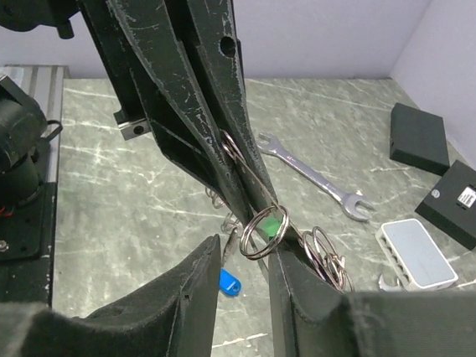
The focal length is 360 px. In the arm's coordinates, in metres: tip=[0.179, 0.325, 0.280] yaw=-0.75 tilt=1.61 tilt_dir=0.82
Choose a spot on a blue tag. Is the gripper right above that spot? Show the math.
Blue tag: pixel (230, 284)
Spot straight below the gripper: below the image
Error right in the image ≈ 0.019 m
Error up in the image ≈ 0.125 m
Image right, in the arm's axes = (cos(yaw), sin(yaw)) = (cos(-0.75), sin(-0.75)) = (0.732, -0.682)
Image up, in the arm's axes = (-sin(yaw), cos(yaw)) = (0.682, 0.732)
Move = error right × image right + error up × image up = 0.019 × (0.732, -0.682) + 0.125 × (0.682, 0.732) = (0.099, 0.079) m
Goal = tip + move = (0.179, 0.325) + (0.099, 0.079) = (0.278, 0.404) m
Distance to move = √(0.099² + 0.079²) = 0.127 m
Lined up (within 0.02 m)? 0.127 ≥ 0.02, so no
